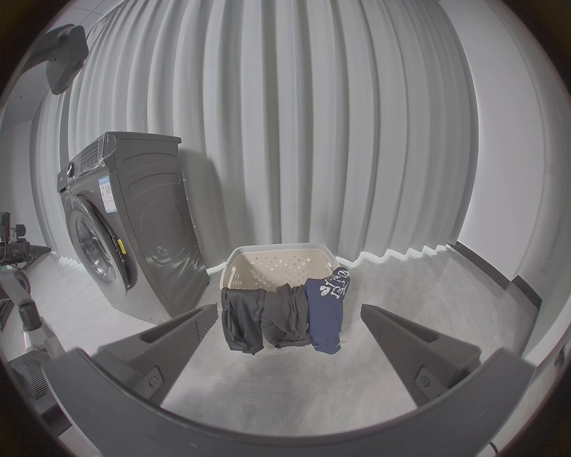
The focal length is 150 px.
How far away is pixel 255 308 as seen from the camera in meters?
0.385

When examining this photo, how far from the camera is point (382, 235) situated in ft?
3.252

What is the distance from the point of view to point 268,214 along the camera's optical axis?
2.866 ft

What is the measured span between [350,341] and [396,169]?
97.5 cm

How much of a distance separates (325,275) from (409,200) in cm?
85.3

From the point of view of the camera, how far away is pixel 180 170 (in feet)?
2.043

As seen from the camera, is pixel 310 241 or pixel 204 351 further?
pixel 310 241

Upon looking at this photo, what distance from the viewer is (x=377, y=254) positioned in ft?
3.462

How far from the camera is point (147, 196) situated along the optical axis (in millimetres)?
437

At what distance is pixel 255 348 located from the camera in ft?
1.348

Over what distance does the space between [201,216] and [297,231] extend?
591 millimetres

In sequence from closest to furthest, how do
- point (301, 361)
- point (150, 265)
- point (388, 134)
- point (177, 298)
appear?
point (150, 265)
point (301, 361)
point (177, 298)
point (388, 134)

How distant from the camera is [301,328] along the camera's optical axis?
0.402m

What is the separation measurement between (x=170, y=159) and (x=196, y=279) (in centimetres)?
61.3

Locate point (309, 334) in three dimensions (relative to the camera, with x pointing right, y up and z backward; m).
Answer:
(0.070, -0.313, -0.400)

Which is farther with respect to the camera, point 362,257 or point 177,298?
point 362,257

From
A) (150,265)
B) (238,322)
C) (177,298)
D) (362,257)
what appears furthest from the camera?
(362,257)

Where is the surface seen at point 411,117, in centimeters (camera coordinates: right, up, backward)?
(80.7, 71.7, -68.8)

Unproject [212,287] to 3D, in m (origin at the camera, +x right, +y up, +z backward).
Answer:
(-0.451, -0.364, -0.860)

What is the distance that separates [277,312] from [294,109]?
2.839 feet

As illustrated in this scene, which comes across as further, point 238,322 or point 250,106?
point 250,106

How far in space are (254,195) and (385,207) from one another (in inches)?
33.43

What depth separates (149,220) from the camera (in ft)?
1.467
